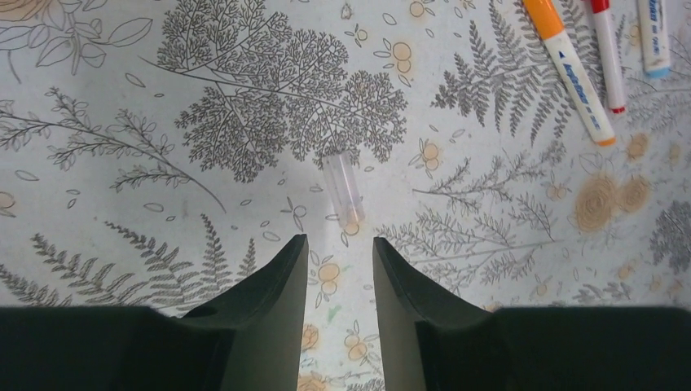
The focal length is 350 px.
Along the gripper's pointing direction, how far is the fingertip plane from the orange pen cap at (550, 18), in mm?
Roughly 135 mm ahead of the tips.

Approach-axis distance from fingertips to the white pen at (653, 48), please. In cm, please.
Approx. 15.4 cm.

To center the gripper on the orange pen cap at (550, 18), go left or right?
I'd say right.

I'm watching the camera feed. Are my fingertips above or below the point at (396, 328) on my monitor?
In the camera image, the fingertips are above the point at (396, 328).

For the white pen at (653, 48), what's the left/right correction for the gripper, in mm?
Maybe 215 mm to the right.

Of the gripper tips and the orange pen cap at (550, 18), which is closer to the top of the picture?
The orange pen cap at (550, 18) is closer to the top edge than the gripper tips.

